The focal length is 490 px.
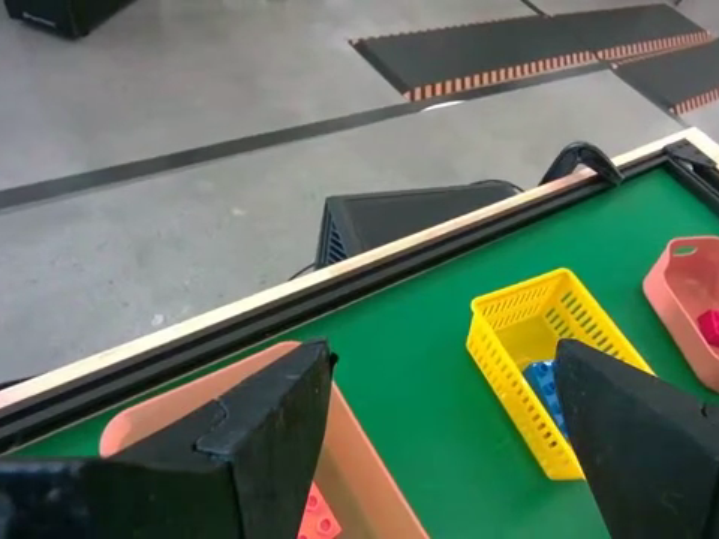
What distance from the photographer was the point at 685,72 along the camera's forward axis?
2864 mm

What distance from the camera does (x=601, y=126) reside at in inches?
92.39

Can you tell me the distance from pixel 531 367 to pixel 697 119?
9.553 ft

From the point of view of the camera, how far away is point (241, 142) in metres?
1.90

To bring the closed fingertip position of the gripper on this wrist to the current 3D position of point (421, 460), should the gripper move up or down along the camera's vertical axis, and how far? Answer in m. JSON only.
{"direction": "down", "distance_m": 0.123}

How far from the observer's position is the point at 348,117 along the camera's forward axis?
2091 millimetres

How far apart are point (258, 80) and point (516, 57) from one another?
56.22 inches

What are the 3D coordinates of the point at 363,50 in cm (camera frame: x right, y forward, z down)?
(2.3, 243.0, -109.3)

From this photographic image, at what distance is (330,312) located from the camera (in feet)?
1.40

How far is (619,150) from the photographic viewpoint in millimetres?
2237

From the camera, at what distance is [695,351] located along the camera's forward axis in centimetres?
43.7

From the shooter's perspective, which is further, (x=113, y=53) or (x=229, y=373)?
(x=113, y=53)

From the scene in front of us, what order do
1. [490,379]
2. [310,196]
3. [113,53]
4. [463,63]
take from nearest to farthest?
[490,379] → [310,196] → [113,53] → [463,63]

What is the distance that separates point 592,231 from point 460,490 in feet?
1.15

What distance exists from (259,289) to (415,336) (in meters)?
1.12

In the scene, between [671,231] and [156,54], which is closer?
[671,231]

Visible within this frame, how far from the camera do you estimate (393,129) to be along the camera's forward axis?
207.5cm

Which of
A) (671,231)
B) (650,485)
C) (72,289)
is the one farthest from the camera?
(72,289)

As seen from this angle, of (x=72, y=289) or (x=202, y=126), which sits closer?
(x=72, y=289)

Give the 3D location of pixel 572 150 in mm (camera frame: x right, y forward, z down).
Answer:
(277, 608, -154)

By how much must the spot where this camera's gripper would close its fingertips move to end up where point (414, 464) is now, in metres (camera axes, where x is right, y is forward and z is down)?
(0.021, 0.248, 0.125)

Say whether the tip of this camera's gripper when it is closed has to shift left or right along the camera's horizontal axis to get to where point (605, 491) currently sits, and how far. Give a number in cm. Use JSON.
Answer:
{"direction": "right", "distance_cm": 2.4}

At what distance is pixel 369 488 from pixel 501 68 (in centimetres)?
263.5

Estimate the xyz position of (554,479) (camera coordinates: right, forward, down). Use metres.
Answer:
(0.151, 0.361, 0.163)

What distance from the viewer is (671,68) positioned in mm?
2875

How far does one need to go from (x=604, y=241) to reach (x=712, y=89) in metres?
3.14

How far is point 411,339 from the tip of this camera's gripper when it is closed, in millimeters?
317
